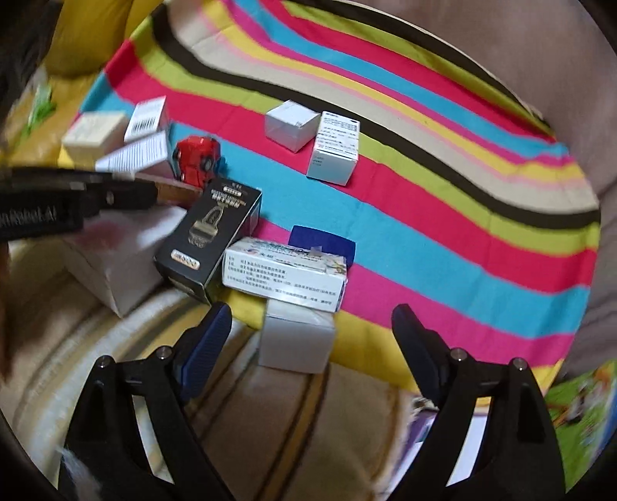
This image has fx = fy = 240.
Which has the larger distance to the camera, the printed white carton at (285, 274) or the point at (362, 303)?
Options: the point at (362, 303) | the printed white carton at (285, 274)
the point at (362, 303)
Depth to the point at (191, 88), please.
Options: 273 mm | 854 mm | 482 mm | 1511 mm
273 mm
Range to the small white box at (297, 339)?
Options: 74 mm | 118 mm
118 mm
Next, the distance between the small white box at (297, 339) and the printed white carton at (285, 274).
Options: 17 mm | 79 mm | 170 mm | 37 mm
37 mm
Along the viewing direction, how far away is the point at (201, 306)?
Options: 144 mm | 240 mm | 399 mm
144 mm
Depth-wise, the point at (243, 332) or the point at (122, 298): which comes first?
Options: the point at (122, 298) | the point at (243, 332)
the point at (122, 298)
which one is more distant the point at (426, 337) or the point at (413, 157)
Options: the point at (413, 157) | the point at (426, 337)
the point at (413, 157)
